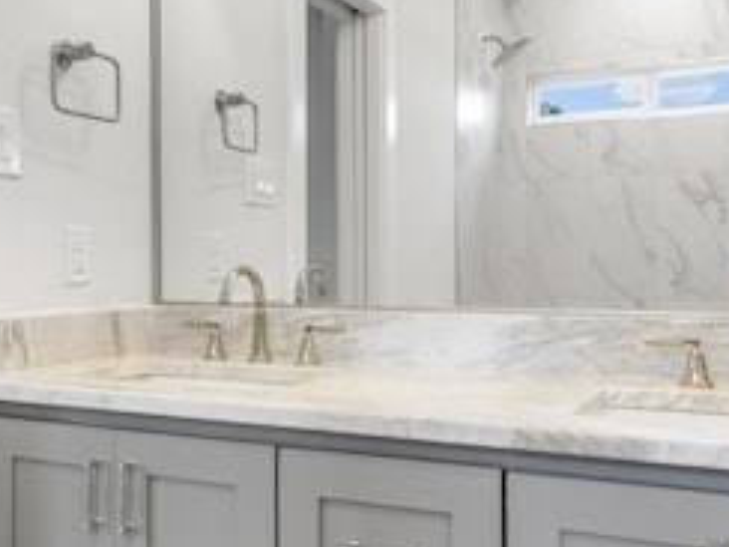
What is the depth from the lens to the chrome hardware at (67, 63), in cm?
183.3
